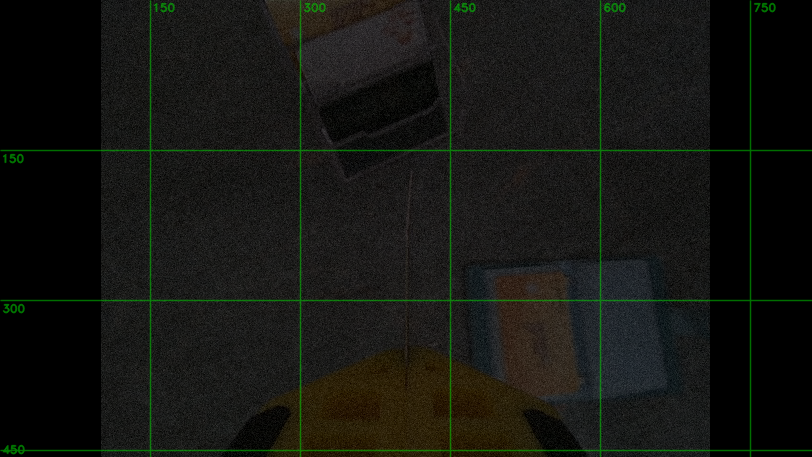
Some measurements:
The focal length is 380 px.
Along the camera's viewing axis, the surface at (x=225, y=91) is 28.2cm out.
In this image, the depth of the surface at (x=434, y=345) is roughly 27.0cm.
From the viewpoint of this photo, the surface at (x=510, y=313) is 26.9cm away.
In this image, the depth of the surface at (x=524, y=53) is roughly 31.6cm.
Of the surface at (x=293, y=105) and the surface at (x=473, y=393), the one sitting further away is the surface at (x=293, y=105).
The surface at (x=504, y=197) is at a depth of 29.3cm.
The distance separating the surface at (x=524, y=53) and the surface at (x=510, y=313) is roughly 21.6cm.
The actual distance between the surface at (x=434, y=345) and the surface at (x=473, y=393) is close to 20.7cm.
